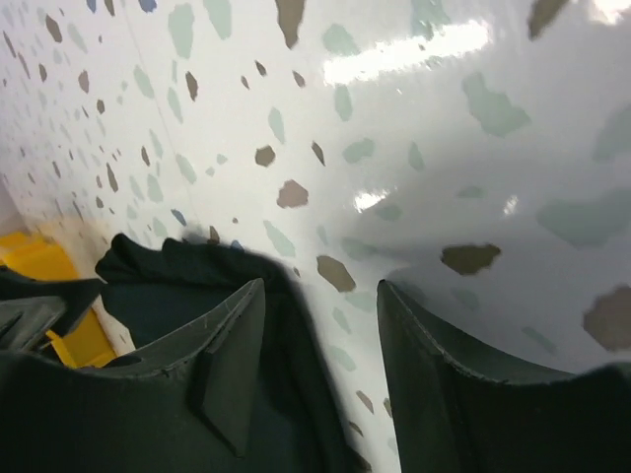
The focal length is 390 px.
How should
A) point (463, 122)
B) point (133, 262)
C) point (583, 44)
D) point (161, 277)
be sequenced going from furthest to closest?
point (133, 262) > point (161, 277) > point (463, 122) > point (583, 44)

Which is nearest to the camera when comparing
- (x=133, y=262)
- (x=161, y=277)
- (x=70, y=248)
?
(x=161, y=277)

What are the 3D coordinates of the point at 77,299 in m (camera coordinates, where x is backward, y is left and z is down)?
(-0.384, 0.246, 0.056)

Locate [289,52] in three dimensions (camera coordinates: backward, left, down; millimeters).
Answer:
(-133, 12, -65)

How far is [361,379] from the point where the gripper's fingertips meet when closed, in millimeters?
65

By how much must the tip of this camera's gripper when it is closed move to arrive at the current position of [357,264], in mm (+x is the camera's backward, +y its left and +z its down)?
(-6, -15, -9)

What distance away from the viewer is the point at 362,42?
11.4 centimetres

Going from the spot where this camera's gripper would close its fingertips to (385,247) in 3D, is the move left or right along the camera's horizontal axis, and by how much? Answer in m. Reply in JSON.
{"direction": "right", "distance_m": 0.024}

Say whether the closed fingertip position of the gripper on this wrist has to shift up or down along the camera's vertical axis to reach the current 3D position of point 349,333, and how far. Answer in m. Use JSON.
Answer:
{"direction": "down", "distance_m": 0.024}

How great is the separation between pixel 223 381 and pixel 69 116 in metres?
0.30

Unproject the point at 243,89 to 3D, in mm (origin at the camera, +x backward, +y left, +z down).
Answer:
(-156, 32, -62)

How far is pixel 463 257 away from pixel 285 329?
0.10m

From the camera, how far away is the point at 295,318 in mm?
192

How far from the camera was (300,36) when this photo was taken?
0.418ft

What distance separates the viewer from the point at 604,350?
0.345 ft

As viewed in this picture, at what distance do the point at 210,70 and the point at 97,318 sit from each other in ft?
1.72

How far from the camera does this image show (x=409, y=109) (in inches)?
4.46

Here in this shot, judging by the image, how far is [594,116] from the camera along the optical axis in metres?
0.09

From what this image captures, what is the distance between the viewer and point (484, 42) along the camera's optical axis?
9.3 centimetres

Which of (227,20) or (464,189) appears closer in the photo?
(464,189)

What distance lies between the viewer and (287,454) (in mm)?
216

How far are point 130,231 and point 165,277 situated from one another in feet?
0.20

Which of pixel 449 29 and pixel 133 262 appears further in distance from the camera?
pixel 133 262

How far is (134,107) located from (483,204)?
0.20 meters

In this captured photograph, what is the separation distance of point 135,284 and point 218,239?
13.4 cm

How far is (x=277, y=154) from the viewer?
0.16 metres

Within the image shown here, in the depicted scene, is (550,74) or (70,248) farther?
(70,248)
